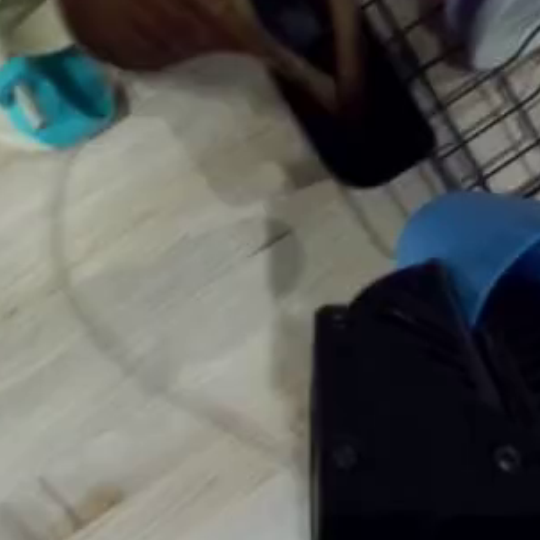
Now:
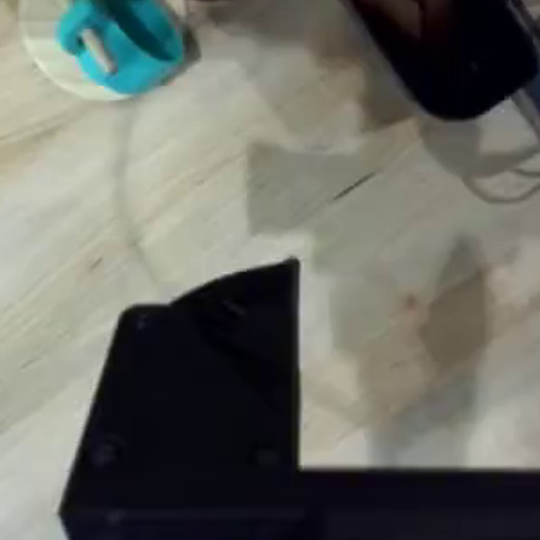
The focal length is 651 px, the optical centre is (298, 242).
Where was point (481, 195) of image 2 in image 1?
[389, 255]
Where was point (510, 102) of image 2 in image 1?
[415, 170]
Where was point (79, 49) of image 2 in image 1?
[10, 103]
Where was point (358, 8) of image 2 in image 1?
[278, 81]
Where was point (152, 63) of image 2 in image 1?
[82, 119]
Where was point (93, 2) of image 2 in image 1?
[28, 61]
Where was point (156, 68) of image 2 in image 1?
[85, 124]
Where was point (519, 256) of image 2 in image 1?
hidden
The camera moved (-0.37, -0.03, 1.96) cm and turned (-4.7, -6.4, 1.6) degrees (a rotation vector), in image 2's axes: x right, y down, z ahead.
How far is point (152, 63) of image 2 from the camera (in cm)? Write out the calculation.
In image 1: (82, 119)
Lens distortion: small
With the camera's turn undone = (82, 119) rotated by (4.7, 6.4, -1.6) degrees = (153, 72)
Disparity in y = 72 - 63 = 9 px, too small to triangulate
Depth by eye ≈ 33.0 cm
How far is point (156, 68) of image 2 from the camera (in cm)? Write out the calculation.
In image 1: (85, 124)
Lens distortion: small
With the camera's turn undone = (85, 124) rotated by (4.7, 6.4, -1.6) degrees = (156, 77)
Disparity in y = 77 - 68 = 9 px, too small to triangulate
Depth by eye ≈ 33.3 cm
